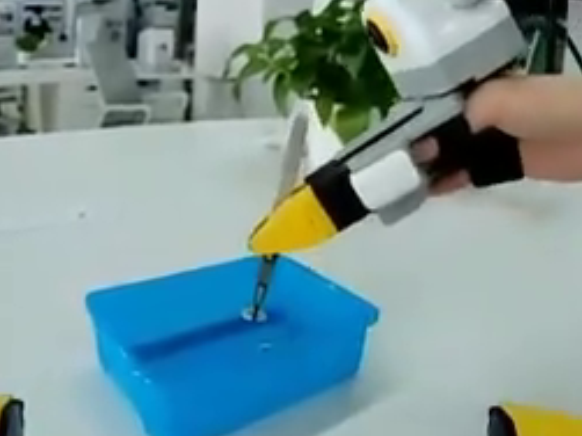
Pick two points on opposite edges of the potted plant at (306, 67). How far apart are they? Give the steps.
True size ≈ 20.9 cm
Endpoints: (287, 16), (330, 131)
Apparent size = √((330 − 287)² + (131 − 16)²) = 123 px
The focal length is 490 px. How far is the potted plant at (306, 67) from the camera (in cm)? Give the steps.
Depth = focal length × true size / apparent size = 490 × 20.9 / 123 = 83.3 cm
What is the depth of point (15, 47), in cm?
428.8
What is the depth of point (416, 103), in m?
0.277
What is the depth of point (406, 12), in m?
0.237
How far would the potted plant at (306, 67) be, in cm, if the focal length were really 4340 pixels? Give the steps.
Depth = focal length × true size / apparent size = 4340 × 20.9 / 123 = 737.4 cm
